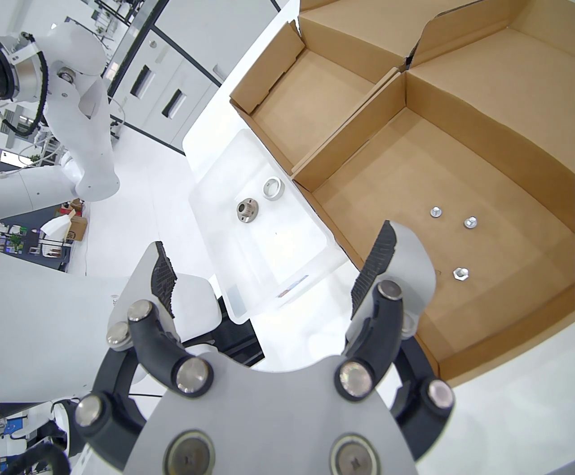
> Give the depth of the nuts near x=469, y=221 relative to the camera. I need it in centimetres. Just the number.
25.0
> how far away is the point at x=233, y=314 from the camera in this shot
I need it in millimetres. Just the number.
321
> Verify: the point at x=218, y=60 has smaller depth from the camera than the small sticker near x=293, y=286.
Nope.
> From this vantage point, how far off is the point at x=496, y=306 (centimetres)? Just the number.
22.1
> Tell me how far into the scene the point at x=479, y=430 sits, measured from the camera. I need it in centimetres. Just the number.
20.4
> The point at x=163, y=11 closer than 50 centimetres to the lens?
Nope.
